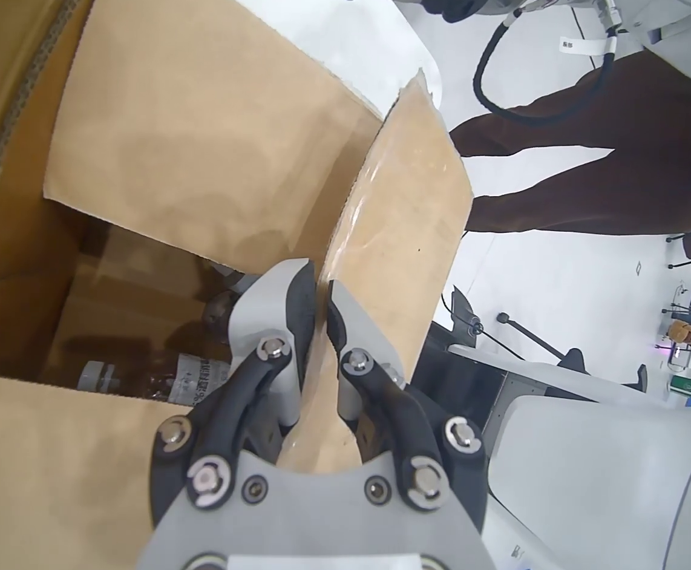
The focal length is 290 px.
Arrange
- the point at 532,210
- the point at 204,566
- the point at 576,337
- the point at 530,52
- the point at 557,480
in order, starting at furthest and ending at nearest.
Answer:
the point at 576,337 > the point at 530,52 > the point at 532,210 > the point at 557,480 > the point at 204,566

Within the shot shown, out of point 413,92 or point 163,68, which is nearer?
point 163,68

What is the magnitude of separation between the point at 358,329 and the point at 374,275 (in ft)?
0.168

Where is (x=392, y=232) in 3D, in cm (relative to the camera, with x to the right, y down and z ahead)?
(2.5, -2.8, 15.7)

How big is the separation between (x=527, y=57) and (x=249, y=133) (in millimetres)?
1908

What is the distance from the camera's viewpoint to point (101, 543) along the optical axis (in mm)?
117

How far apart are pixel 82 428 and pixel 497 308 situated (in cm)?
174.5

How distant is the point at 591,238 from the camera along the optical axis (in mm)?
2125

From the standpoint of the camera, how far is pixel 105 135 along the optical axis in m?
0.129

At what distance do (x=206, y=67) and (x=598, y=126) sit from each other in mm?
856

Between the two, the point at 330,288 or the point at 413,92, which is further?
the point at 413,92

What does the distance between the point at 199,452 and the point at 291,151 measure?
0.163m

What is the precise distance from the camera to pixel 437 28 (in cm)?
109.3

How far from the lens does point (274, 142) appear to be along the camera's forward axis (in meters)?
0.166

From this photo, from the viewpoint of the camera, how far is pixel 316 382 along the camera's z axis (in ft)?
0.445

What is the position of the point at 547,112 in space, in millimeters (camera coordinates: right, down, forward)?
(518, -442, 751)

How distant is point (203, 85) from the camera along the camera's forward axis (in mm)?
141

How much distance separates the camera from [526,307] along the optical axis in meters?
1.733

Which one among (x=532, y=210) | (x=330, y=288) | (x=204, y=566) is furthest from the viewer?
(x=532, y=210)

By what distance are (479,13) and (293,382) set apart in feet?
0.832

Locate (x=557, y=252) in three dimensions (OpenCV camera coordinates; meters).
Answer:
(1.323, -0.202, 1.874)

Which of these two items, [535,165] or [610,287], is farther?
[610,287]

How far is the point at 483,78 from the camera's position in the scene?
1281mm
